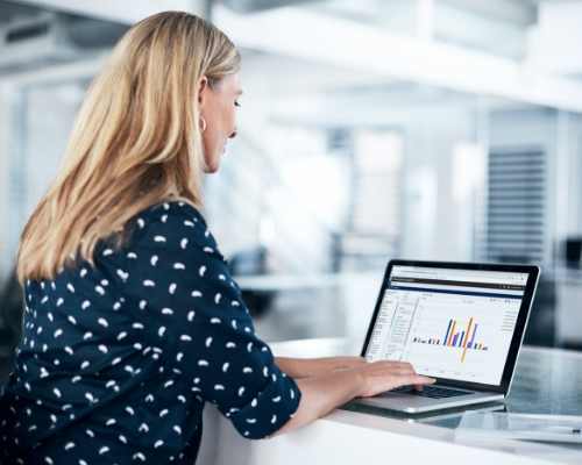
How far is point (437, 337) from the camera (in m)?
2.279
